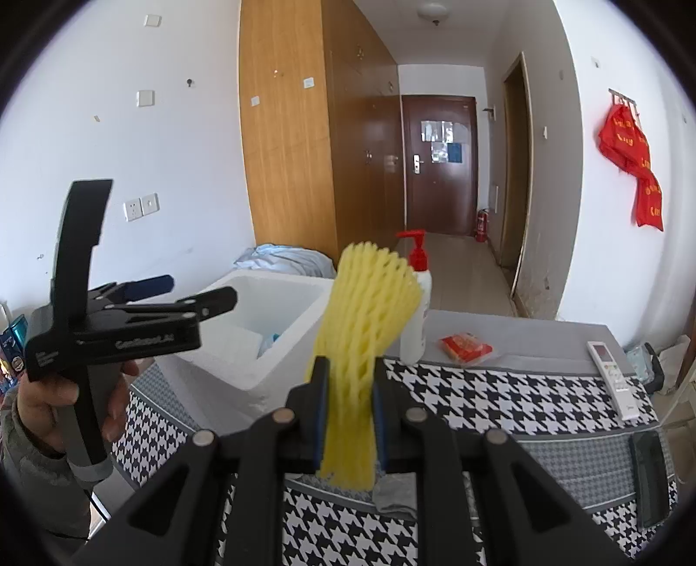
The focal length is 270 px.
Q: What is the depth value of the spot at (429,485)?
[A] 0.20 m
[B] 0.42 m
[C] 0.05 m
[D] 0.10 m
A: C
Q: Find the distance between the spot at (297,233) and the spot at (130,338).
[A] 3.08 m
[B] 6.31 m
[C] 1.51 m
A: C
Q: What distance is the spot at (297,233) from the camera at?
[A] 1.55 m
[B] 1.09 m
[C] 0.77 m
A: A
